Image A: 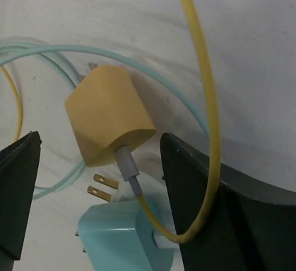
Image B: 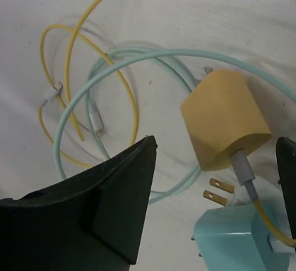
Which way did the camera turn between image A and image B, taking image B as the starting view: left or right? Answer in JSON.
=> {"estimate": "right"}
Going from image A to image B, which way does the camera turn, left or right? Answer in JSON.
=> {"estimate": "left"}
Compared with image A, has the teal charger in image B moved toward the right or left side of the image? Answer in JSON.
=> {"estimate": "right"}
